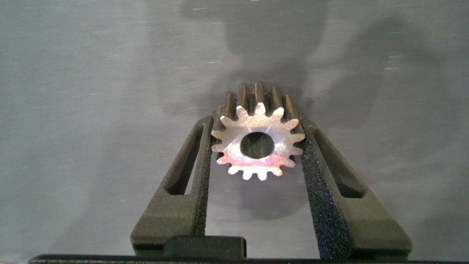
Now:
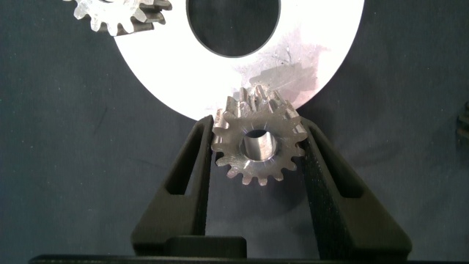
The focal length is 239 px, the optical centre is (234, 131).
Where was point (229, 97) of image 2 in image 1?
moved
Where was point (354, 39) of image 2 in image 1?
out of view
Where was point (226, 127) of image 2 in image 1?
moved
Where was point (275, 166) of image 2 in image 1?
moved
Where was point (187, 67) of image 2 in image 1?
out of view
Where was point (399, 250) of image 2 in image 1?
on the gripper
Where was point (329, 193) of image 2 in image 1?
on the gripper
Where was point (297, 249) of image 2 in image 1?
[416, 228]
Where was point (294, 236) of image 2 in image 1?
[430, 211]
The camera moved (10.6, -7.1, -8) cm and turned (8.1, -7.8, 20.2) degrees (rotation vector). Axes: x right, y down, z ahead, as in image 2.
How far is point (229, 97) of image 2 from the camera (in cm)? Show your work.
In image 1: it moved, so can't triangulate
Depth by eye ~ 11.2 cm
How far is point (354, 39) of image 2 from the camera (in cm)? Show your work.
In image 1: out of view, so can't triangulate
Depth by eye ~ 13.8 cm
